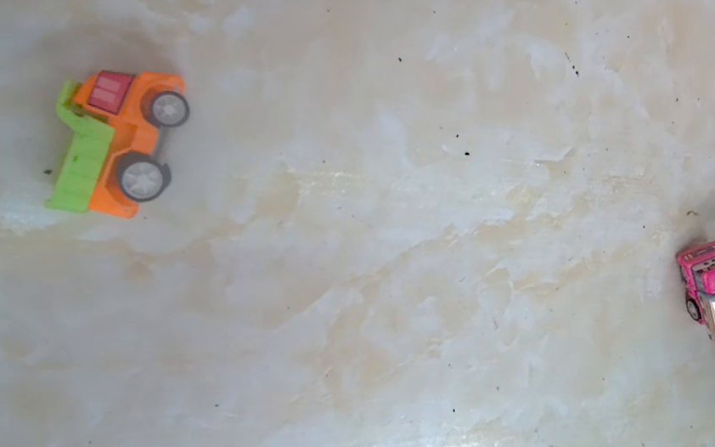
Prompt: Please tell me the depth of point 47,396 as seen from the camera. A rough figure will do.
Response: ~9 in.

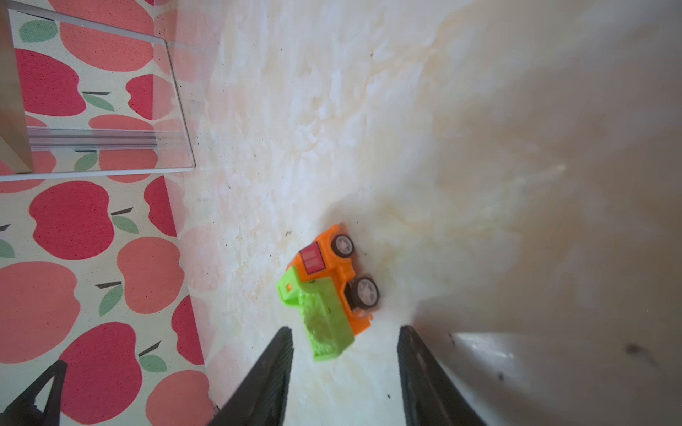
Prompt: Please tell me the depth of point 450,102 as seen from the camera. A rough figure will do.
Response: ~3 in.

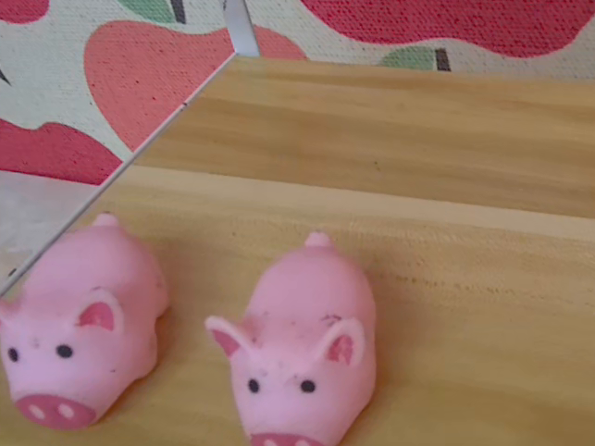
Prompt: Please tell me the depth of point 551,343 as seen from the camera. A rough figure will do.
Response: ~6 in.

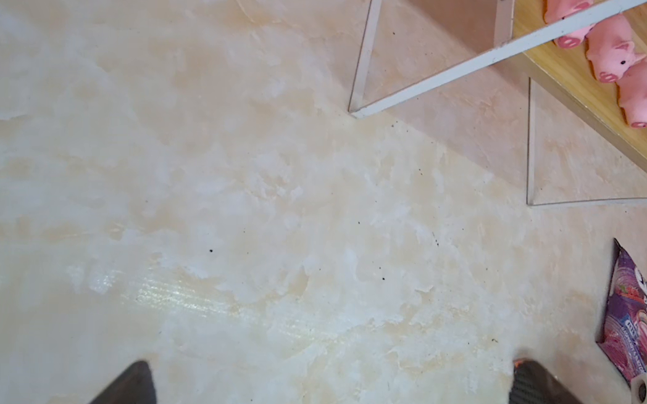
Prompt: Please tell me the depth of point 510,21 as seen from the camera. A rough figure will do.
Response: ~10 in.

